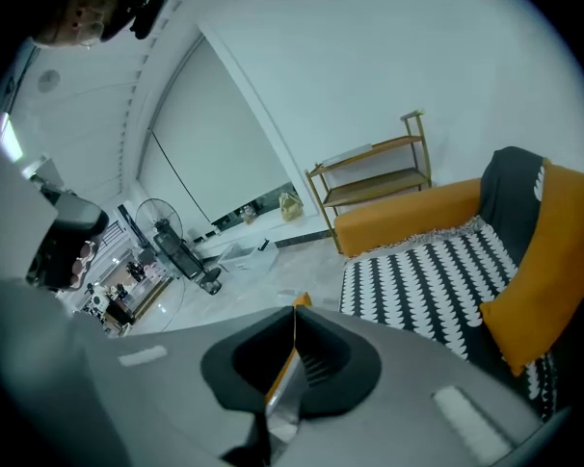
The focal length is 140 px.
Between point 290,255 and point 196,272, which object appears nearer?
point 290,255

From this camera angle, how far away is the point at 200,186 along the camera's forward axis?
1.854m

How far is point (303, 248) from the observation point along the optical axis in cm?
149.9

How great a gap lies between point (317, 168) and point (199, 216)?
2.204m

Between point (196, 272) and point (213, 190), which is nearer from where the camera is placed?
point (213, 190)

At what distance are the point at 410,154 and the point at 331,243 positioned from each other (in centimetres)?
94.5

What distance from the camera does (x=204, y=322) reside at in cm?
125.9

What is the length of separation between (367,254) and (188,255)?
2.512m

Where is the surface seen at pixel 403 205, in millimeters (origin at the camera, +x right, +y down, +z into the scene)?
(356, -90, 399)

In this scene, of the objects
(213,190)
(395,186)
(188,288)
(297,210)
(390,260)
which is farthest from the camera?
(188,288)

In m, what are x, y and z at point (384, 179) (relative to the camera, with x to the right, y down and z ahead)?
(0.608, -0.355, 0.835)

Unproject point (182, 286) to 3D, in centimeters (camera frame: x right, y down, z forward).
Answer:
(-218.6, 105.7, 244.8)

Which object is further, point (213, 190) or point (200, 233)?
point (200, 233)

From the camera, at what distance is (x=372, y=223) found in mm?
460

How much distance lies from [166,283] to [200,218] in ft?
8.255

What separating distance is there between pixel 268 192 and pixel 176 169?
1647mm

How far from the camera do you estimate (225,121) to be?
1.191 metres

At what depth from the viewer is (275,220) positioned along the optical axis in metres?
1.584

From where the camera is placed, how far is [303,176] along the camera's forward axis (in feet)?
3.775

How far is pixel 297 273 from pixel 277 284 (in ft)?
0.669

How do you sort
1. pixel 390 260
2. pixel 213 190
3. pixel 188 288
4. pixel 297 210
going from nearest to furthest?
pixel 390 260, pixel 297 210, pixel 213 190, pixel 188 288

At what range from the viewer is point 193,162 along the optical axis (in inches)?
64.66

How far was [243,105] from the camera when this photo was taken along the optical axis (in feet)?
3.432
